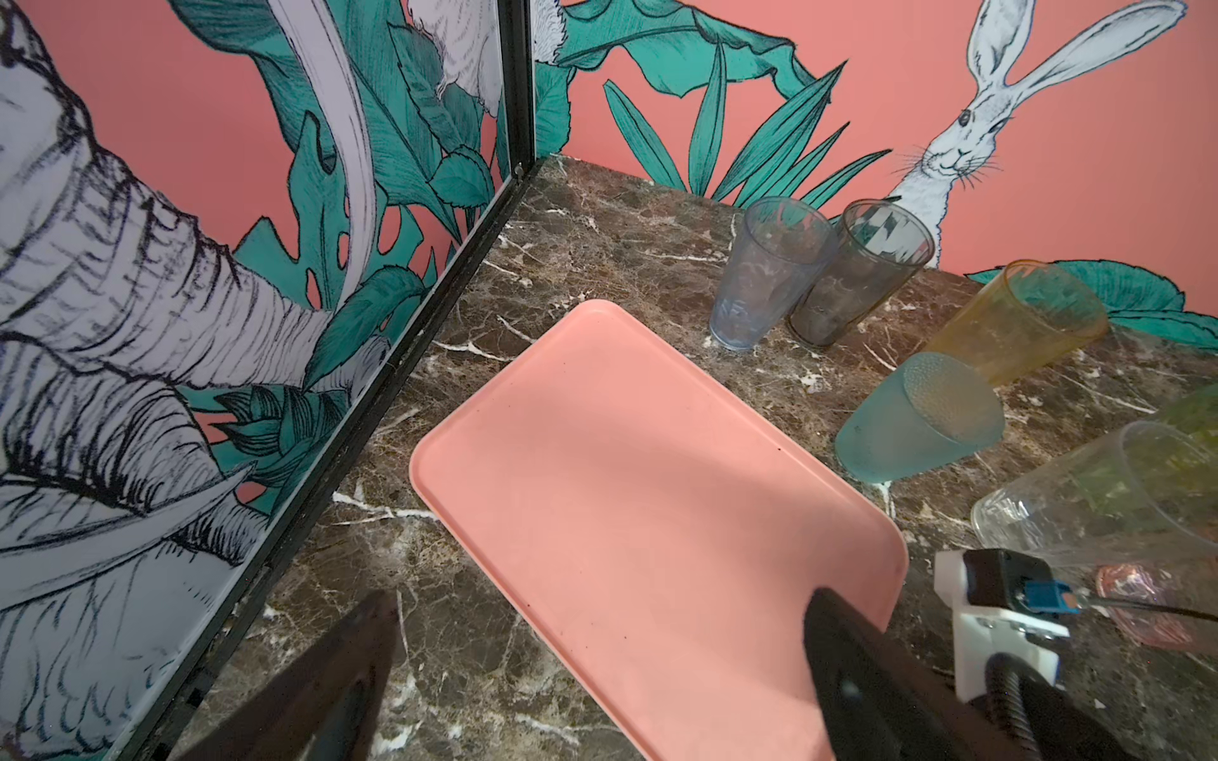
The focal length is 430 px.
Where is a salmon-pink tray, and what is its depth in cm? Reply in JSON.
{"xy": [657, 527], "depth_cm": 37.4}
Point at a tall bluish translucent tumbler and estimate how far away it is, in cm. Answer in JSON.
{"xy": [928, 418], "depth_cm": 32.4}
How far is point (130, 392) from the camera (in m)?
0.245
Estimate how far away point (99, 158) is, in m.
0.202
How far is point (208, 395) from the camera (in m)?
0.292
